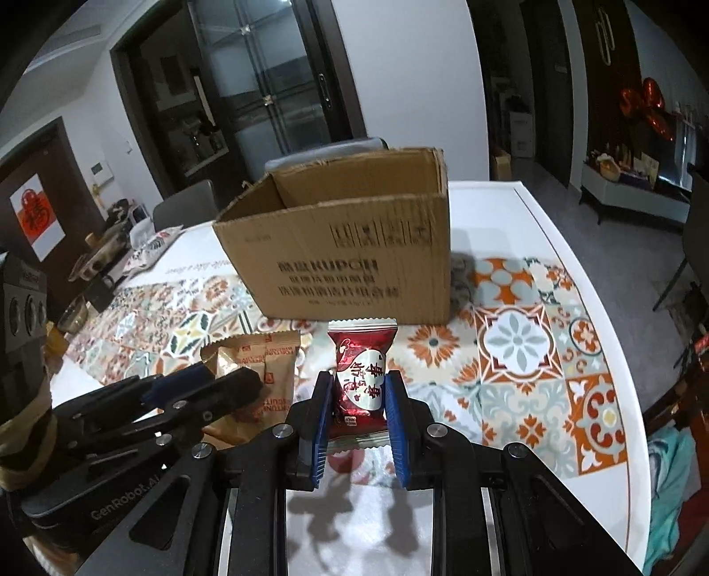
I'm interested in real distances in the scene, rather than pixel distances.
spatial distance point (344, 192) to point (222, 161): 249.6 centimeters
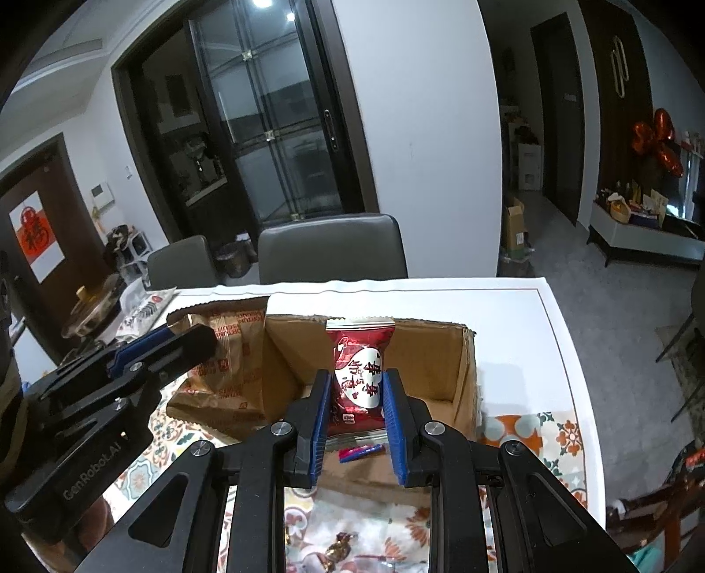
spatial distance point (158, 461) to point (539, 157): 370.3 centimeters
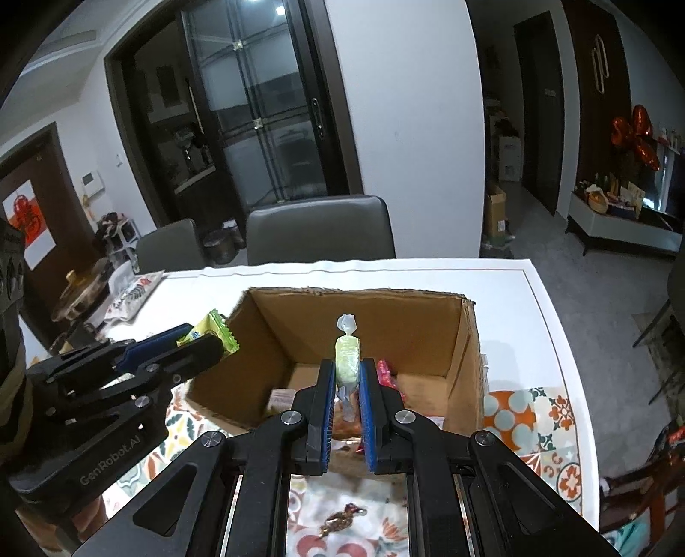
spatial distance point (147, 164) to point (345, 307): 204.8 centimeters
